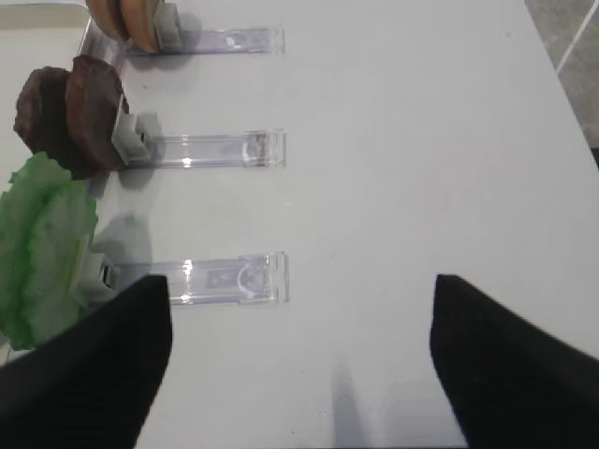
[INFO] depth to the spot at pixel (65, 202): 29.3 cm.
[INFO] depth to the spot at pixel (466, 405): 10.1 cm.
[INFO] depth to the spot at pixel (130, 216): 38.3 cm.
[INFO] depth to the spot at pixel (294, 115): 43.5 cm.
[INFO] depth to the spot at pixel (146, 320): 10.4 cm.
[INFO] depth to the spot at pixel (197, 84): 45.8 cm.
